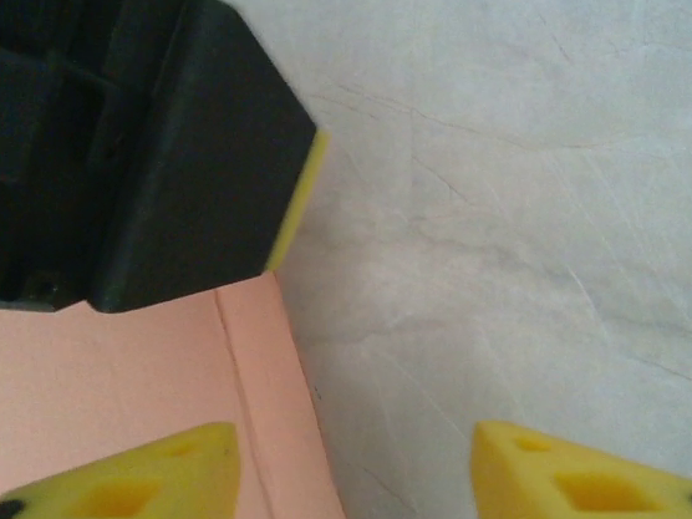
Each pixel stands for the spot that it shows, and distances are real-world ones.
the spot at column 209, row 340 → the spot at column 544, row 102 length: 6 in
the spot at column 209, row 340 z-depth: 6 in
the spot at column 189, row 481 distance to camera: 3 in
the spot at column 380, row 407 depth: 6 in
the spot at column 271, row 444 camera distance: 6 in
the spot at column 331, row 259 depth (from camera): 7 in
